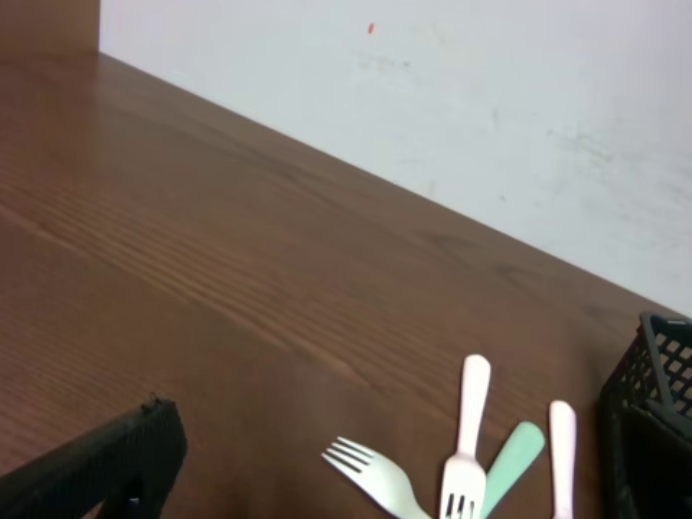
**Are my finger tips less than 70 cm off from the black basket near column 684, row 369?**
yes

**What is the distance that the fingertips are from the white fork near column 466, row 476?**
23.5 cm

